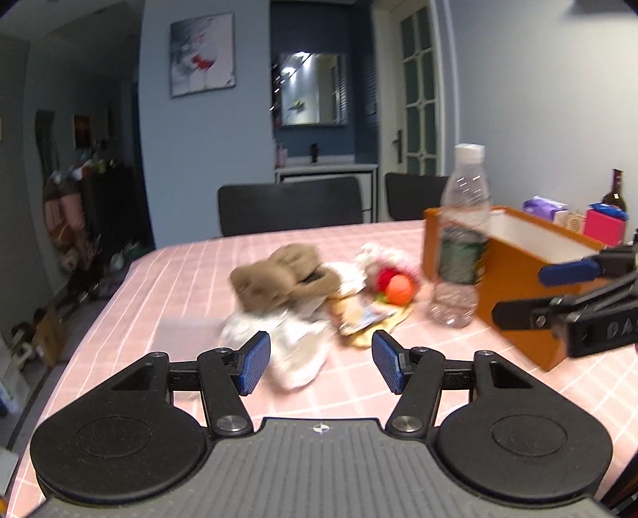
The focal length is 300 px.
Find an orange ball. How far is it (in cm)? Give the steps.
Position in the image: (399, 292)
Edges: (394, 304), (408, 276)
Size in the image = sqrt((408 - 394)^2 + (304 - 276)^2) = 31 px
Physical size: about 4.2 cm
Depth = focal length * physical size / size in the image = 300 * 4.2 / 31 = 40.6 cm
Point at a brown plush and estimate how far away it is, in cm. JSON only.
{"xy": [293, 275], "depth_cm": 34.6}
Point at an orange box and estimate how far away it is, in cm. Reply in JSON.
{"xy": [521, 258], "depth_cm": 27.9}
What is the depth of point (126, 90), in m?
3.00
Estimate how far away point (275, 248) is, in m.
0.66
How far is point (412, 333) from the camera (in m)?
0.35
